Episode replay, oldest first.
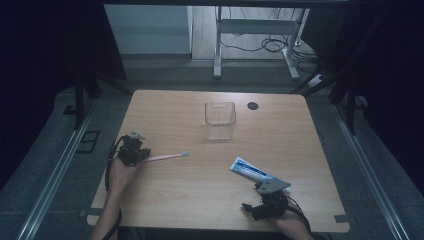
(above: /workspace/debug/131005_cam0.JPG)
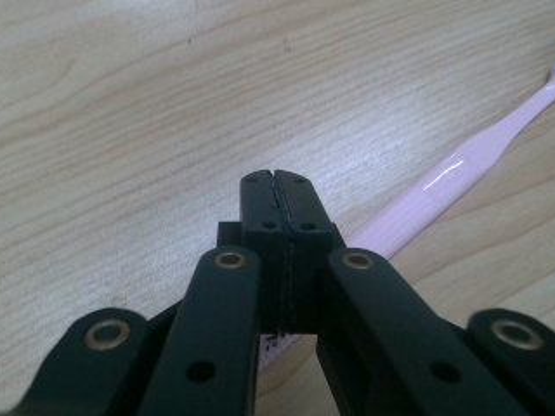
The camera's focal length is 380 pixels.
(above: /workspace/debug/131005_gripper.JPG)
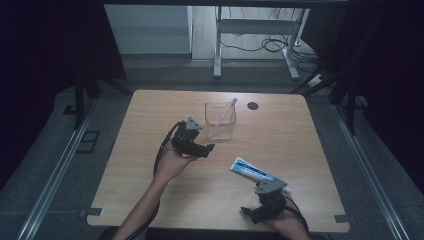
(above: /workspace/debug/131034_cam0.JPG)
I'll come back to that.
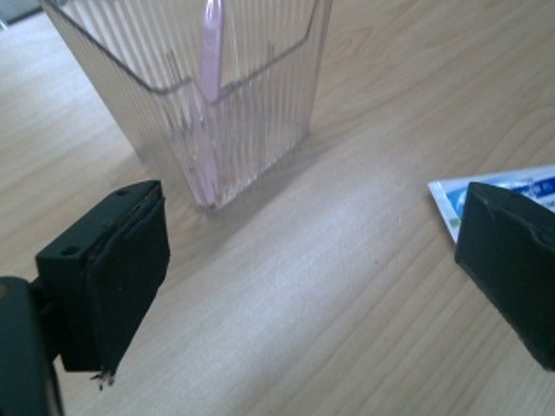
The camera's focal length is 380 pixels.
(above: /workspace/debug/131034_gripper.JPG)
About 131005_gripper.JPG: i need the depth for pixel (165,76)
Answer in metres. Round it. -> 0.13 m
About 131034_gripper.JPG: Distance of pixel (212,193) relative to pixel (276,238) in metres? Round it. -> 0.05 m
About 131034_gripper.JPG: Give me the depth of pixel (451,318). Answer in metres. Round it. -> 0.20 m
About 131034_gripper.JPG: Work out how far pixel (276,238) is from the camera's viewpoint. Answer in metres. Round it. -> 0.23 m
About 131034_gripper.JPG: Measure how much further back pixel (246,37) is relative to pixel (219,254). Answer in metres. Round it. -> 0.04 m
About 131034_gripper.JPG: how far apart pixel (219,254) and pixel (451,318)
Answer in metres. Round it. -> 0.14 m
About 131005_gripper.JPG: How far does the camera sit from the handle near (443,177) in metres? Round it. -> 0.13 m
